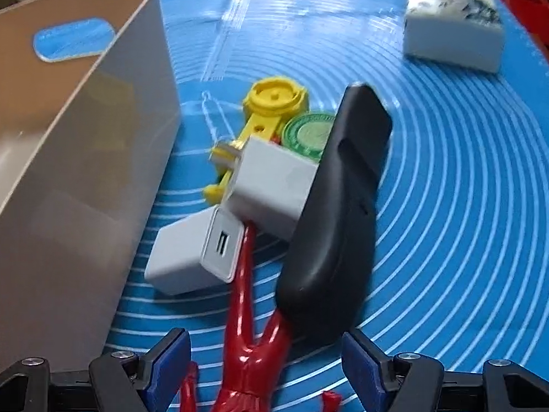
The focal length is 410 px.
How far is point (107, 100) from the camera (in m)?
0.169
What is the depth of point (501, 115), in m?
0.284
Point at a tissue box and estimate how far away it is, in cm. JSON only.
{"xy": [444, 31], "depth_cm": 29.9}
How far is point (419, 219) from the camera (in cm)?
23.7
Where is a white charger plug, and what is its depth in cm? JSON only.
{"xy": [193, 255], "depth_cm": 18.8}
